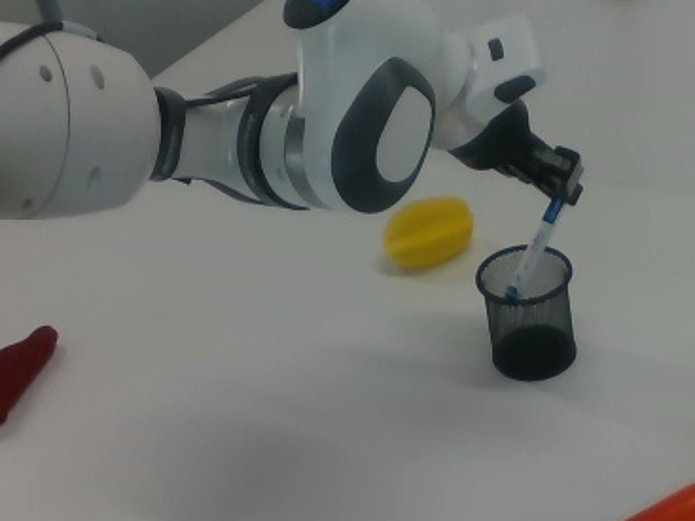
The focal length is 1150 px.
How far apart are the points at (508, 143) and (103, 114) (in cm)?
39.8
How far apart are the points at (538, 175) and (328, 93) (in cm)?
27.2
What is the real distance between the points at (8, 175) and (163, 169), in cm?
21.0
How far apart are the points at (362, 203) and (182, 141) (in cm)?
13.6
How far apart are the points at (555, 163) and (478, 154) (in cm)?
7.1
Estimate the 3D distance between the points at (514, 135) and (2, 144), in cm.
45.5
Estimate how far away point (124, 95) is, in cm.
64.2
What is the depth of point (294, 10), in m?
0.814
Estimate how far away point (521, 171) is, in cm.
99.8
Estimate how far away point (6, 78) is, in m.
0.597
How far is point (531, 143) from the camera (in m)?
0.969
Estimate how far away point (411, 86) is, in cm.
82.2
